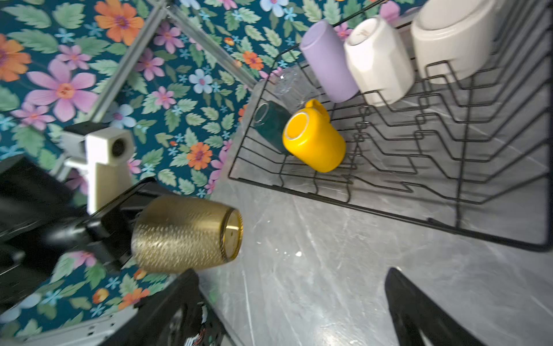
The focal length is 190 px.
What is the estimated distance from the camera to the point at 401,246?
272 millimetres

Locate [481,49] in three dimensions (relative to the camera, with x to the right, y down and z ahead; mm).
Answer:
(243, -138, 239)

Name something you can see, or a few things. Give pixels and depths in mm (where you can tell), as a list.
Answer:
- clear glass (289,85)
- dark green mug (271,125): 392 mm

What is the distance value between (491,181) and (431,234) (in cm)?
9.0

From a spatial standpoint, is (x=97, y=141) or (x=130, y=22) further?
(x=130, y=22)

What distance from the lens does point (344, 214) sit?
346 millimetres

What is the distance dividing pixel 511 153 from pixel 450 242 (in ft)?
0.40

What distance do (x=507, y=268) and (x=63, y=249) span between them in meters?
0.48

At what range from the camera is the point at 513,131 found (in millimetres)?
237

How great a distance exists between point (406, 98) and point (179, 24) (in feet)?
2.48

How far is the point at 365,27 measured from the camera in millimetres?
278

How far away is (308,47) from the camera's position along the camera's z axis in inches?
13.20

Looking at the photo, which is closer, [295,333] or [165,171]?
[295,333]

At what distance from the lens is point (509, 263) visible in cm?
20.2

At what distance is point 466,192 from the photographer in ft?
0.81

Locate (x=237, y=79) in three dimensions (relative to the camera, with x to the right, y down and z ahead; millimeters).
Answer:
(-207, -359, 837)

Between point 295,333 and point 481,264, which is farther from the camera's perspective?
point 295,333

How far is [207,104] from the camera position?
2.534 feet
